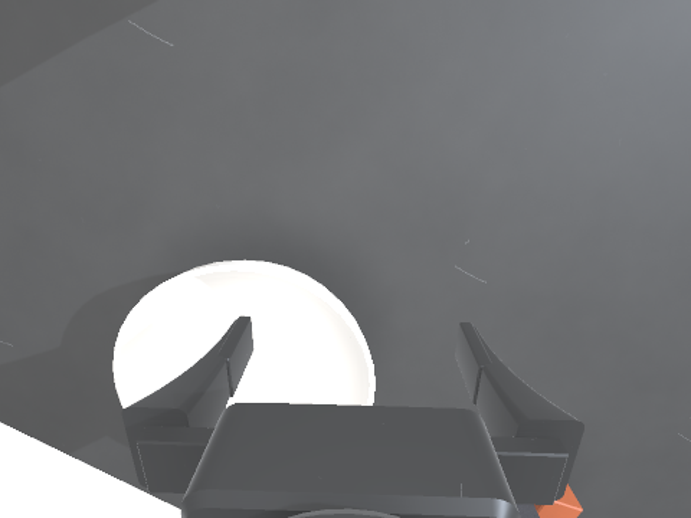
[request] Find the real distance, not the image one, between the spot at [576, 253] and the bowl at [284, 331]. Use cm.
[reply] Straight line: 19.6cm.
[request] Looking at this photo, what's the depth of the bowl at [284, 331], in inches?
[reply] 10.3in or so.
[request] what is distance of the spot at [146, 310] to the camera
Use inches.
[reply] 8.2in, roughly.
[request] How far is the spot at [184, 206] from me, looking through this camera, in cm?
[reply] It's about 23.9cm away.
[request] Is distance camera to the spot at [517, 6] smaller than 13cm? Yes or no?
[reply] No.
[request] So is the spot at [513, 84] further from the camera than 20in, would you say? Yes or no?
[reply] No.
